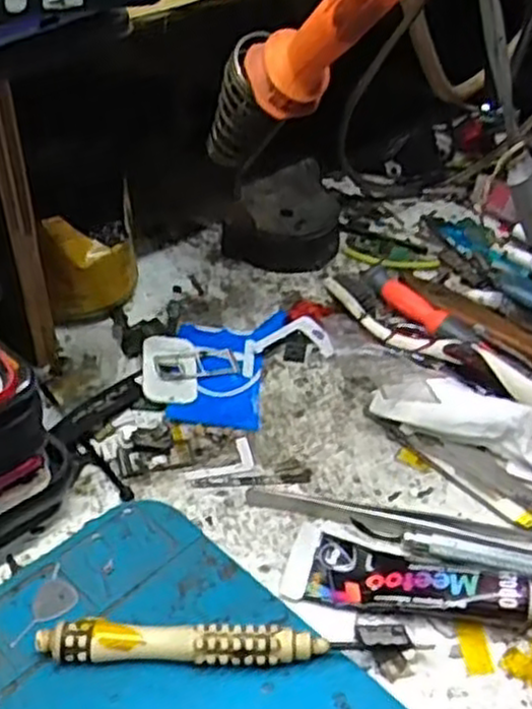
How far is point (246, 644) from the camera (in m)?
0.255
